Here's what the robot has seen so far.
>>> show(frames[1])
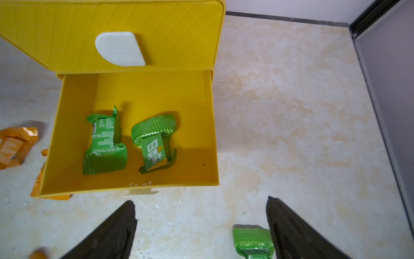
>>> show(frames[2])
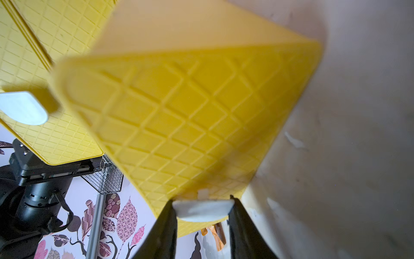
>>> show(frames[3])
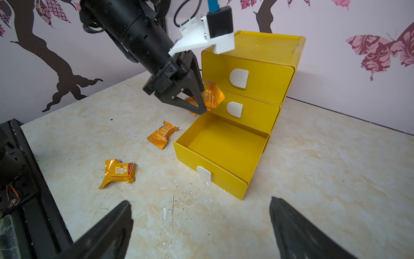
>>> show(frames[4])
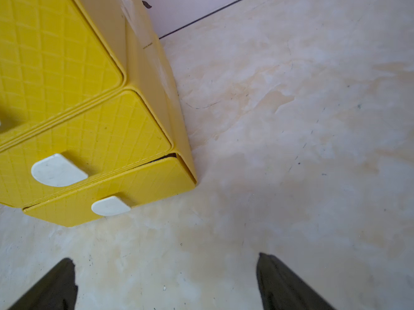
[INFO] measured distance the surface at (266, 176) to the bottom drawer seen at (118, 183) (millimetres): 152
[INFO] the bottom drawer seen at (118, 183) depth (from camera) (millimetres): 194
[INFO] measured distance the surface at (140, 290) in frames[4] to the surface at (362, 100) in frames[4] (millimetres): 291
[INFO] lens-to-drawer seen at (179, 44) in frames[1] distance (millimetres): 141
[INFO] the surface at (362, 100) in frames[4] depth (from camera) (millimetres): 249
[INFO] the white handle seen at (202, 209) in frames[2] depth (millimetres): 83
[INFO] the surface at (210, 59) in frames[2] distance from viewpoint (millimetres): 37
